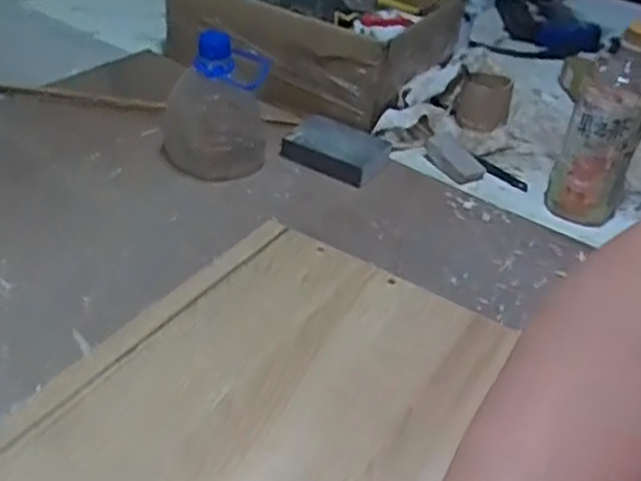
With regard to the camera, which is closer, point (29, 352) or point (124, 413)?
point (124, 413)

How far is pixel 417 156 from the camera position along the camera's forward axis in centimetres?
81.3

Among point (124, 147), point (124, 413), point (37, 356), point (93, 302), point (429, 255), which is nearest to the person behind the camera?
point (124, 413)

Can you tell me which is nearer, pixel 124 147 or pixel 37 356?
pixel 37 356

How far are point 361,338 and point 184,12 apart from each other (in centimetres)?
58.1

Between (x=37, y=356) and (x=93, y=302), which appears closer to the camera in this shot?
(x=37, y=356)

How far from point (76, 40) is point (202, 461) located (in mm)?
793

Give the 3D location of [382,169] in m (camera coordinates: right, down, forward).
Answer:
(0.066, -0.075, 0.757)

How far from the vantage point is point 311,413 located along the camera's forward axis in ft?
1.446

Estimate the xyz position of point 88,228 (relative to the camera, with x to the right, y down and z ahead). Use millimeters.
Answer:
(-211, -11, 647)

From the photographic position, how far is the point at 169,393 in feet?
1.429

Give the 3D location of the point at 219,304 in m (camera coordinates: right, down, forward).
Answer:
(-0.072, 0.045, 0.509)

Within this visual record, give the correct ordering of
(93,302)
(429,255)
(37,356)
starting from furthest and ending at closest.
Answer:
(429,255)
(93,302)
(37,356)

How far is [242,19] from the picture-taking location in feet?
2.786

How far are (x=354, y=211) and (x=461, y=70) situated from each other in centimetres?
27.3

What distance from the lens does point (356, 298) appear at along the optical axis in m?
0.529

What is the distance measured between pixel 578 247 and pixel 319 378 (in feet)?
1.140

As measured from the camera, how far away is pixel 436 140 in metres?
0.824

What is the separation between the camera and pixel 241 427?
1.395 feet

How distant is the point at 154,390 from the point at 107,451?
0.051 m

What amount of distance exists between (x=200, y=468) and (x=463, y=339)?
203 mm

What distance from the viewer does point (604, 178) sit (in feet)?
2.349

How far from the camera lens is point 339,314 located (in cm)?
51.4
